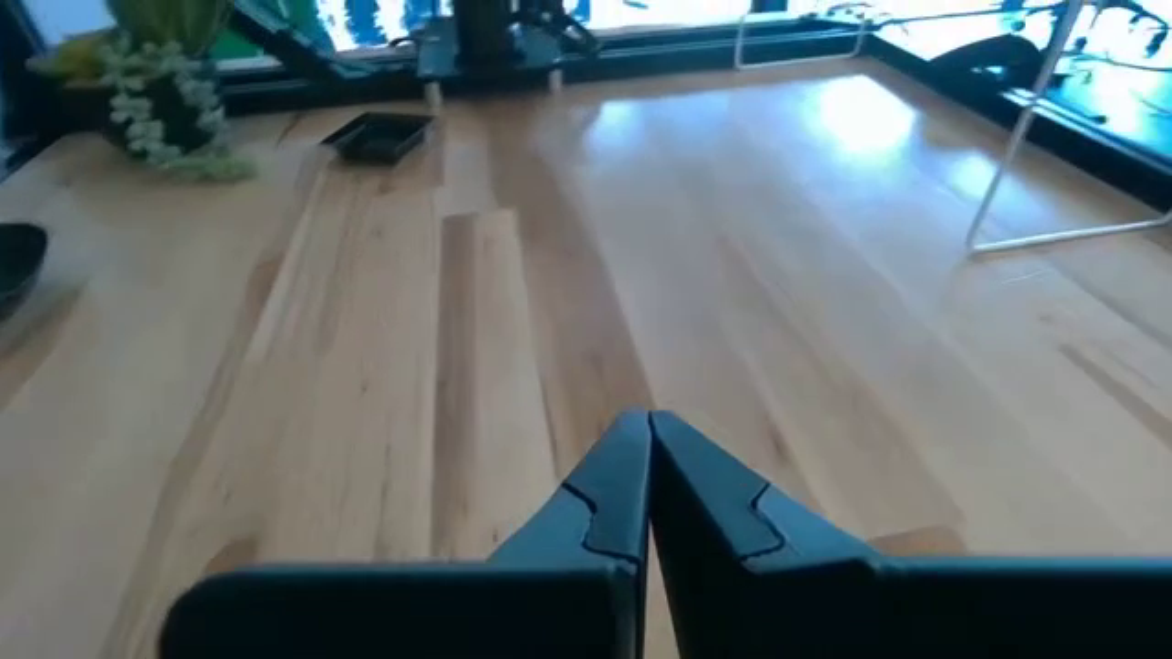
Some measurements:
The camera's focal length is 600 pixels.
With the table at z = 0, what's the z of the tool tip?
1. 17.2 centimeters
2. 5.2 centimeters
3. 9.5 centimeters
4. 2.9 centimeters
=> 3
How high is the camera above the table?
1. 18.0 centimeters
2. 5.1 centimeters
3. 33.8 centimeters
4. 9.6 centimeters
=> 1
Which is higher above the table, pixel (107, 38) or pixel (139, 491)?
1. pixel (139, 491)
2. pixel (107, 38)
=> 2
